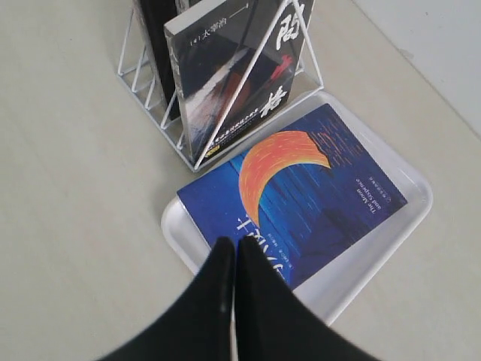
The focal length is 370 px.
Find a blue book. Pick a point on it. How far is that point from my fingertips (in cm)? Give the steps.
Where the fingertips would meet: pixel (237, 264), depth ≈ 12.0 cm
Blue book: pixel (296, 192), depth ≈ 39.8 cm
Ahead = object depth − fingertip depth = 39.8 − 12.0 = 27.8 cm
Right of the fingertips ≈ 6.2 cm
Down from the fingertips ≈ -0.3 cm
Total distance = √(ahead² + right² + down²) = √(27.8² + 6.2² + (-0.3)²) = 28.5 cm
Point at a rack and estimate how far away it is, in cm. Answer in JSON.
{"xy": [207, 145], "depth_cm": 37.2}
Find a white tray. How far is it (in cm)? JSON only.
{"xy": [394, 229], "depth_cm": 40.6}
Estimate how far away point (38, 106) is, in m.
0.428
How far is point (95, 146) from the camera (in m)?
0.416
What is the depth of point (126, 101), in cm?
44.0
